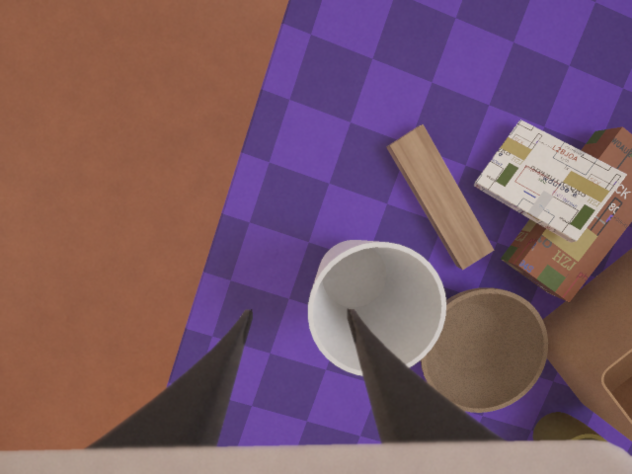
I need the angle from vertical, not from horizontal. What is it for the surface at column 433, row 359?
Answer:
43°
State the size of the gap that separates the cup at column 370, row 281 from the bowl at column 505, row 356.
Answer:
3cm
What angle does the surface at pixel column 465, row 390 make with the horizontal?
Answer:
56°
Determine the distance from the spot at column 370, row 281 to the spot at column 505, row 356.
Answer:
14cm
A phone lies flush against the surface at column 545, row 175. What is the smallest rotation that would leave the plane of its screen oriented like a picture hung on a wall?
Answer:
65°
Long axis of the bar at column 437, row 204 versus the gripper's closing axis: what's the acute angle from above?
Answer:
57°
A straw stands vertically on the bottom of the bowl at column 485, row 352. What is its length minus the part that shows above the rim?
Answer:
3cm
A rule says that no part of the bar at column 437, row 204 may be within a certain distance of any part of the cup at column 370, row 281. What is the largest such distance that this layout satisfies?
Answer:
5cm
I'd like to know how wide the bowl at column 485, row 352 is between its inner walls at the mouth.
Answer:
10cm
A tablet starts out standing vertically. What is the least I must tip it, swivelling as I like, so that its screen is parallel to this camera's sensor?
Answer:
81°
